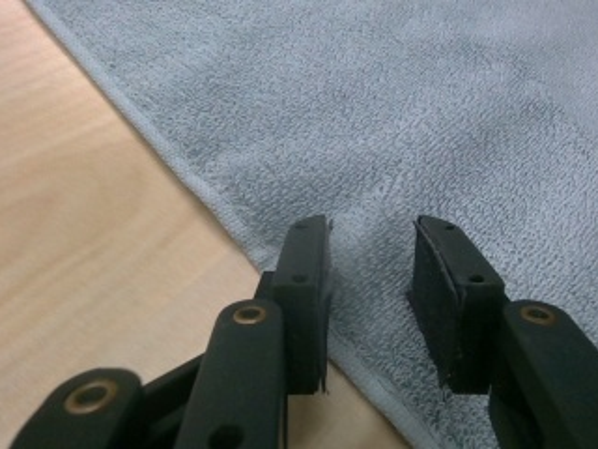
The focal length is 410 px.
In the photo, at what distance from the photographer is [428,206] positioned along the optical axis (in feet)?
0.381

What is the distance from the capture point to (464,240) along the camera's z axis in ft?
0.278

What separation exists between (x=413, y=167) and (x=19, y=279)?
4.62 inches

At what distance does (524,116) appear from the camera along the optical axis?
15.6 cm

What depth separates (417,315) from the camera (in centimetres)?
9.3

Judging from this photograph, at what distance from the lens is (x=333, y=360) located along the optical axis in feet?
0.299

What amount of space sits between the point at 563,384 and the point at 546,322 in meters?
0.014

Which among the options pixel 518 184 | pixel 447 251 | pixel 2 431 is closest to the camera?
pixel 447 251

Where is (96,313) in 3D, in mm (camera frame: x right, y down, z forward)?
(-54, 24, 114)

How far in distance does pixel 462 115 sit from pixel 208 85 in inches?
3.63

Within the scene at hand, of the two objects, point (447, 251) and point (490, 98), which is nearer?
point (447, 251)

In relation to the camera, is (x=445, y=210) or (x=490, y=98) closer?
(x=445, y=210)

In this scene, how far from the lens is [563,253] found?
0.373 ft

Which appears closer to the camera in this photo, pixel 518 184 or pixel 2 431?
pixel 2 431

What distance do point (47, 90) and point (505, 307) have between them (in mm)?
158

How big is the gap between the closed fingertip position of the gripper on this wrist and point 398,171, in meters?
0.028

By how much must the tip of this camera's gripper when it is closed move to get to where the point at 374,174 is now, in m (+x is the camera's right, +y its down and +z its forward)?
(0.004, -0.022, 0.007)

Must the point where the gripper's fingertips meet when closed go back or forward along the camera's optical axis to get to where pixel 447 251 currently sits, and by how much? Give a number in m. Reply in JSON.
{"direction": "back", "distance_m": 0.032}

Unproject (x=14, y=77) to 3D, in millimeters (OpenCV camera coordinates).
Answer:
(-99, -51, 149)

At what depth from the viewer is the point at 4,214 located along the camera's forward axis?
0.412 ft

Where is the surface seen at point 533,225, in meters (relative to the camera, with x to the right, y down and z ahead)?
(0.073, 0.000, 0.119)

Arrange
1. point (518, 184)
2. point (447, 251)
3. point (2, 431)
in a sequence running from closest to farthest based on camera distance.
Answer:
point (447, 251), point (2, 431), point (518, 184)

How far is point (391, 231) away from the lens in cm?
10.7

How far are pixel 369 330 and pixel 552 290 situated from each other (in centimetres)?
5.4

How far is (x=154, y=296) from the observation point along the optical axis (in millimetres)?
117

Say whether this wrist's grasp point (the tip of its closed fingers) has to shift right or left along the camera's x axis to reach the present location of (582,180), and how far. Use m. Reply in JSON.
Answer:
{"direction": "right", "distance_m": 0.083}

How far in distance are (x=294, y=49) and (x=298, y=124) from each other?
4.4 centimetres
